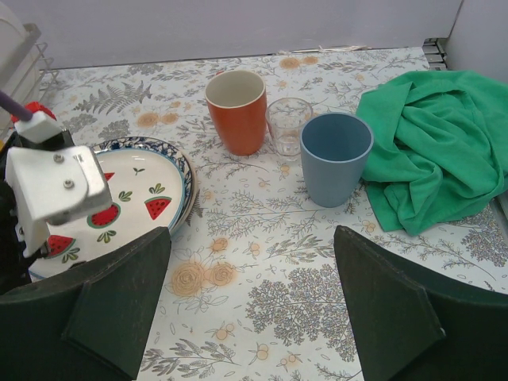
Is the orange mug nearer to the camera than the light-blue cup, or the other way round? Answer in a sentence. That's the light-blue cup.
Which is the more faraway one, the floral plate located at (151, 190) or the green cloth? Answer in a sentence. The more distant is the floral plate.
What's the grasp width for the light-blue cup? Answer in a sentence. My estimate is 0.068 meters.
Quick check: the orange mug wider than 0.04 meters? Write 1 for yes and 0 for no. 1
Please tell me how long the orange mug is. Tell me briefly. Roughly 0.118 meters.
